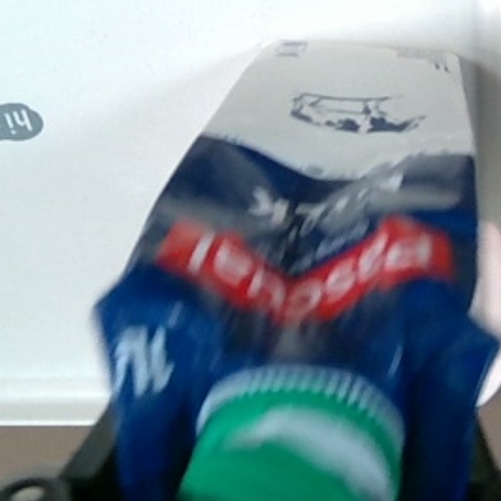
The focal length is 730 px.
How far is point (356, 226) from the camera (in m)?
0.11
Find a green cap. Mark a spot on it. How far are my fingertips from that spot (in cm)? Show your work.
Where the fingertips would meet: at (299, 430), depth ≈ 16.4 cm
Green cap: at (290, 483), depth ≈ 8.9 cm
Ahead = object depth - fingertip depth = 8.9 - 16.4 = -7.5 cm
Right of the fingertips ≈ 0.4 cm
Down from the fingertips ≈ -2.1 cm
Total distance = sqrt(ahead^2 + right^2 + down^2) = sqrt((-7.5)^2 + 0.4^2 + (-2.1)^2) = 7.8 cm
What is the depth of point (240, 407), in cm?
9.3
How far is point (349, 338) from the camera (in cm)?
9.9
